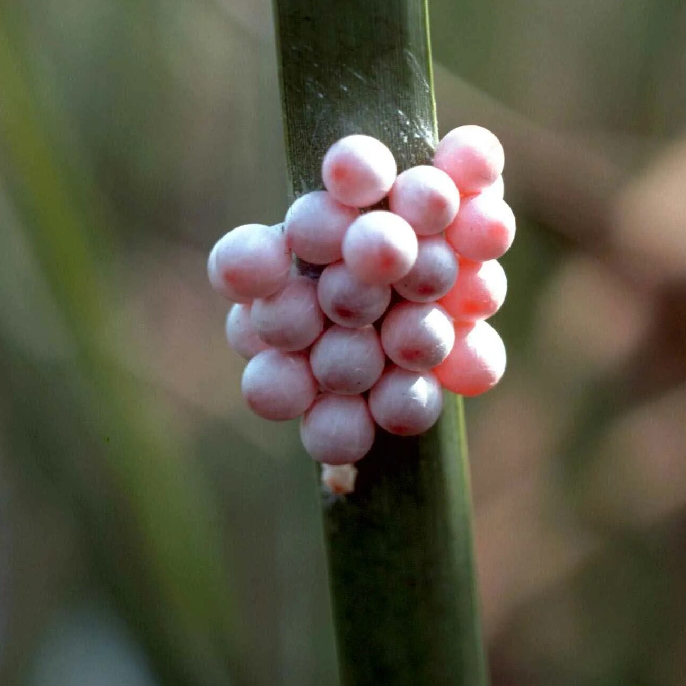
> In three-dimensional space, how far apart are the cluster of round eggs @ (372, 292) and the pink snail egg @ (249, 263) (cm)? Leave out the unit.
0.7
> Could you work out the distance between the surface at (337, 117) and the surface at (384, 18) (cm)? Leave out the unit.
0.7
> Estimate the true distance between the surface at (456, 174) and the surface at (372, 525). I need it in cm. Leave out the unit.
2.2
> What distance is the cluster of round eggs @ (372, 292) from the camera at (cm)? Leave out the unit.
8.0
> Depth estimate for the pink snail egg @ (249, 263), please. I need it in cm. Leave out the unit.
7.9
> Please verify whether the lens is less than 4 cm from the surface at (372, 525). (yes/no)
No.
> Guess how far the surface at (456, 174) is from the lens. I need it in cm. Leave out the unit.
8.1
